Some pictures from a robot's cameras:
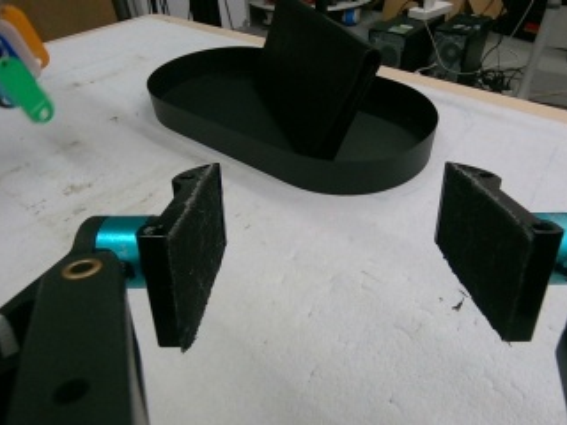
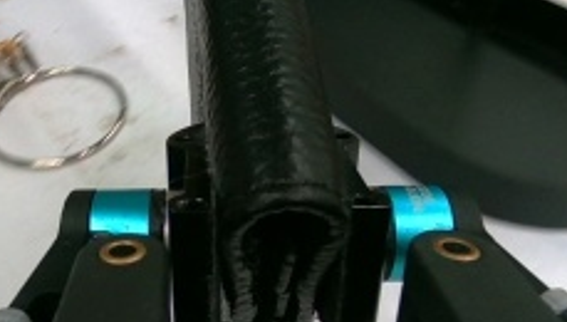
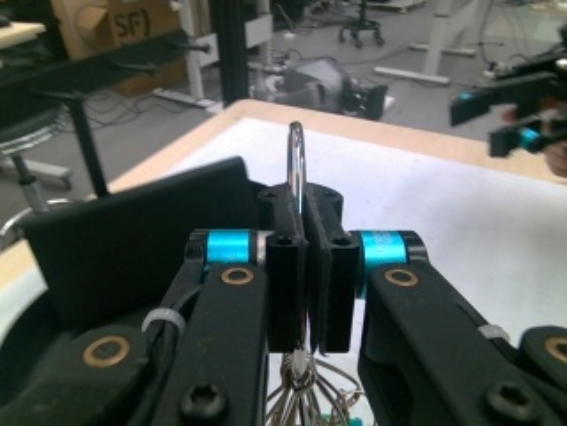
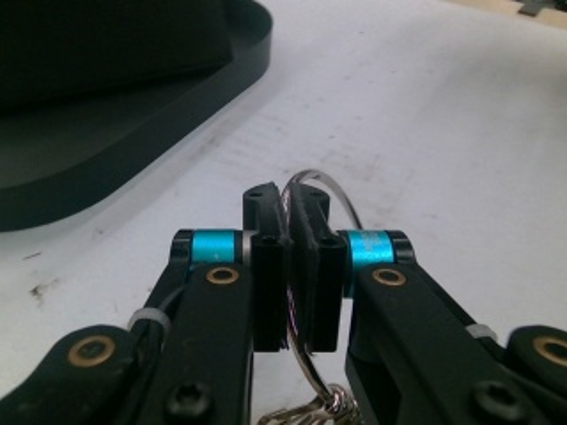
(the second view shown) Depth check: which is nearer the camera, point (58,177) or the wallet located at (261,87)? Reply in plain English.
I'd say the wallet located at (261,87).
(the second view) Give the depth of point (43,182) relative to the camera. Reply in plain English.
It's 270 mm away.
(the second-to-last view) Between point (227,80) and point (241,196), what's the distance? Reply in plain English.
That's roughly 1082 mm.
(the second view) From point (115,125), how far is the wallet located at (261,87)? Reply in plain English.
Best guess: 230 mm.
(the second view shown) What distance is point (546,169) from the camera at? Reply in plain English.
291 mm.
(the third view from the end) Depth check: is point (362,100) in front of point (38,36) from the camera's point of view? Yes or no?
Yes
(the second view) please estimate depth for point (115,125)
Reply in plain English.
Around 304 mm.
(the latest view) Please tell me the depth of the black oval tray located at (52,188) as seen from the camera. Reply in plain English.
Roughly 178 mm.
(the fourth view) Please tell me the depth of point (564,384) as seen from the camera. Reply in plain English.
Estimated at 55 mm.
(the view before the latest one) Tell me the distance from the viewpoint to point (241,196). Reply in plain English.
I'd estimate 351 mm.
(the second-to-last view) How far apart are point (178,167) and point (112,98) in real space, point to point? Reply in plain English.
Best guess: 2175 mm.
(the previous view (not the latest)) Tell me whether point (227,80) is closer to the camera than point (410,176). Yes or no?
No
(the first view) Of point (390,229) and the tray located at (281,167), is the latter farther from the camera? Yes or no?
Yes
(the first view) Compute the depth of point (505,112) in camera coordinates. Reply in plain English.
364 mm from the camera.
